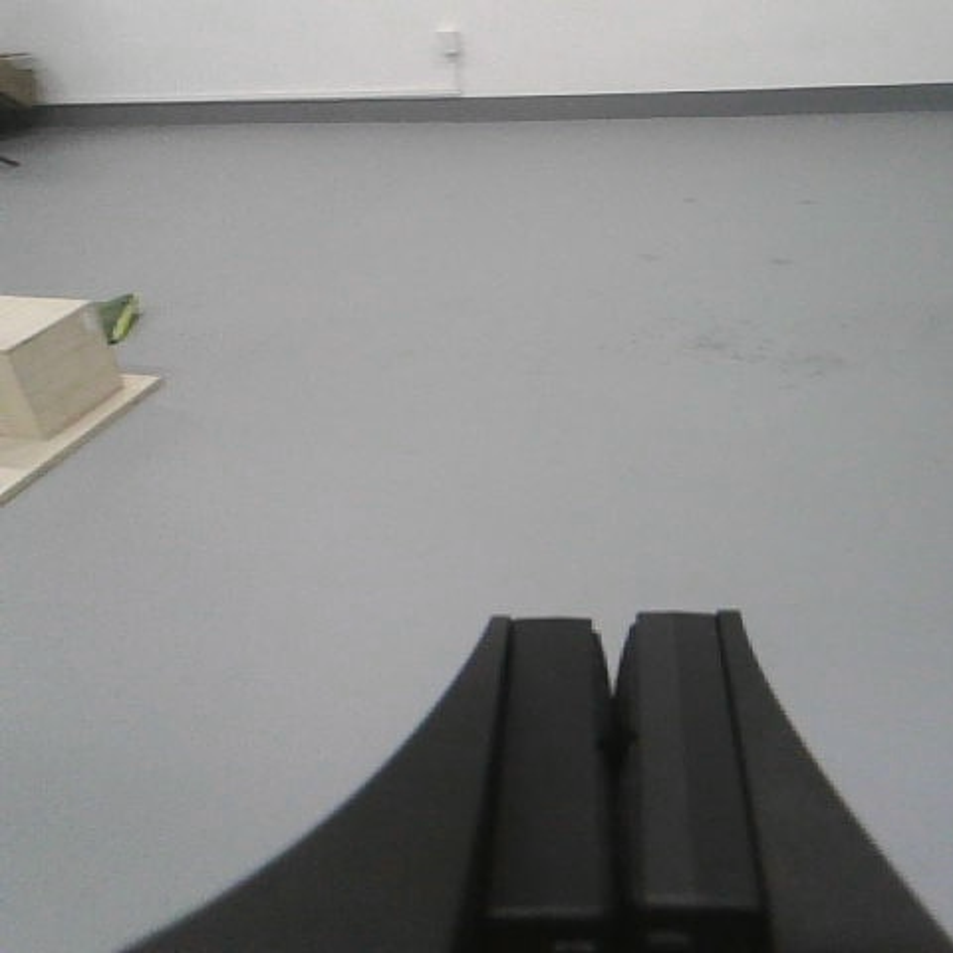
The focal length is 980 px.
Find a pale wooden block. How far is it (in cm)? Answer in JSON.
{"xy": [60, 372], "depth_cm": 199.0}
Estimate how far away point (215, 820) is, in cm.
116.5
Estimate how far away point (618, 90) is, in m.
3.810
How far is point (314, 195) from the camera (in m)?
3.275
